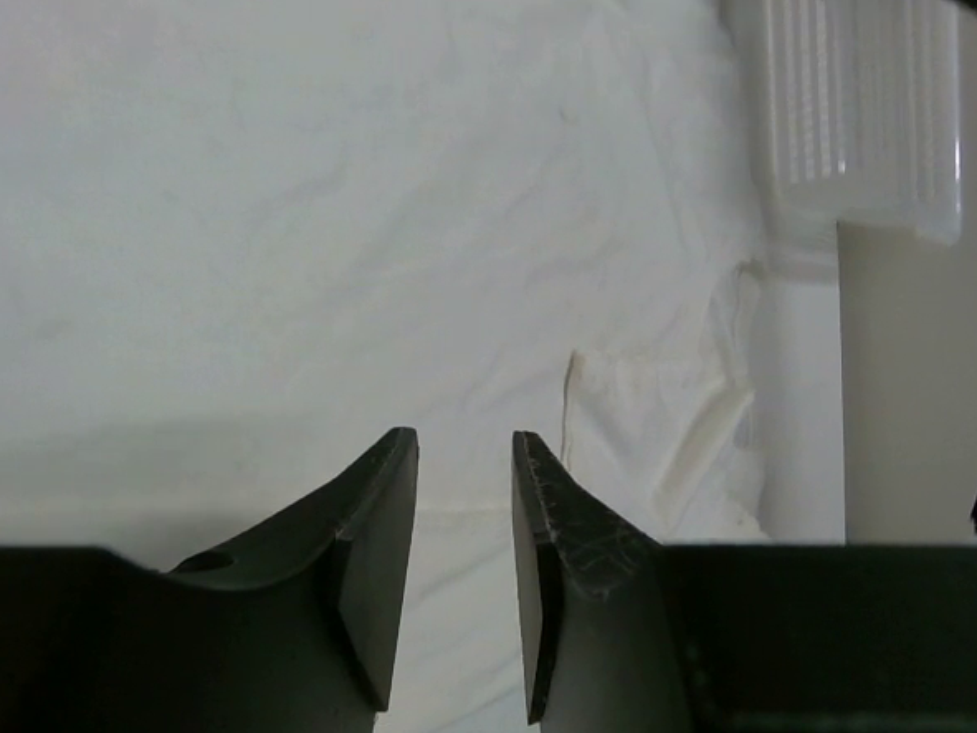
Q: Does this frame include the cloth?
A: yes
